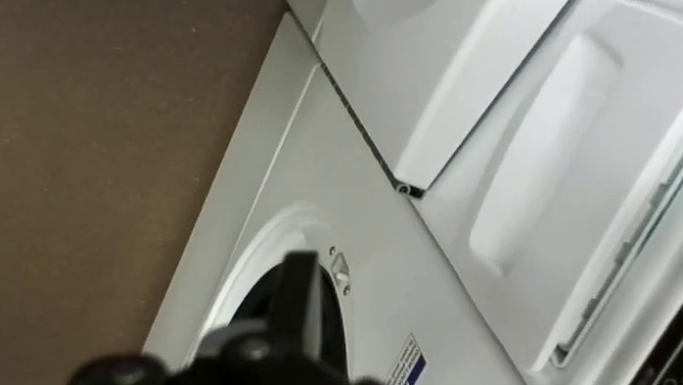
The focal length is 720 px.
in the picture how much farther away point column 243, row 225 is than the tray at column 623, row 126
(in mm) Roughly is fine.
The gap is 512 mm.
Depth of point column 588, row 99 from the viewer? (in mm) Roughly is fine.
Point column 588, row 99 sits about 306 mm away.
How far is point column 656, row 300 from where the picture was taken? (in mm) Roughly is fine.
250 mm, roughly.
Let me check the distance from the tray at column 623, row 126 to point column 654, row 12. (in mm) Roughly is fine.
About 49 mm, straight-line.
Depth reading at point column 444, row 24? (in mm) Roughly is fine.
390 mm or so.
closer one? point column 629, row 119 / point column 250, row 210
Point column 629, row 119, I think.
